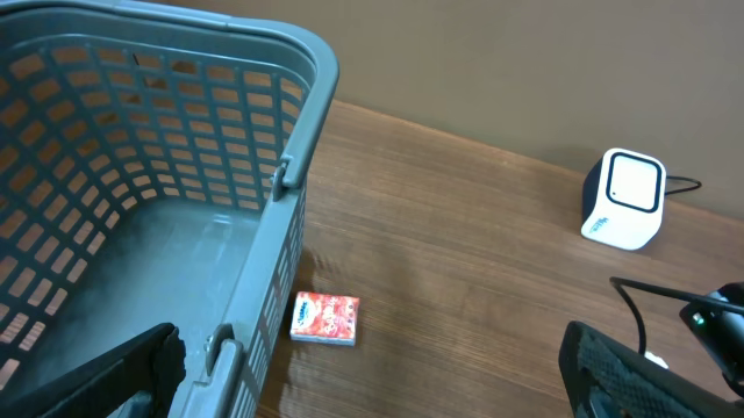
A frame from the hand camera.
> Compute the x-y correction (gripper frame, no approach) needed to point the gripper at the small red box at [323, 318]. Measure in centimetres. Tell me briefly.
Move 5.5 cm left and 22.6 cm down.
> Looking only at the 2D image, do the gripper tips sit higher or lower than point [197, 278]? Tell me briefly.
In the 2D image, the gripper tips appear lower than point [197, 278].
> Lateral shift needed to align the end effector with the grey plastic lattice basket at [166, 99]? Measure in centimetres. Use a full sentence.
The left/right displacement of the grey plastic lattice basket at [166, 99] relative to the tool tip is 20.8 cm left.
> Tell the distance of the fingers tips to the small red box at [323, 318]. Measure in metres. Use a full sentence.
Right now, the small red box at [323, 318] is 0.348 m from the gripper tips.
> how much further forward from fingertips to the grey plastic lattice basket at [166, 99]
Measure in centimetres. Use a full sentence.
To be level with the grey plastic lattice basket at [166, 99], the gripper must still advance 31.7 cm.
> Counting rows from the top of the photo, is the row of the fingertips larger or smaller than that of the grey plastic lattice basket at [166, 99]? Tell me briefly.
The row number is larger for the fingertips.
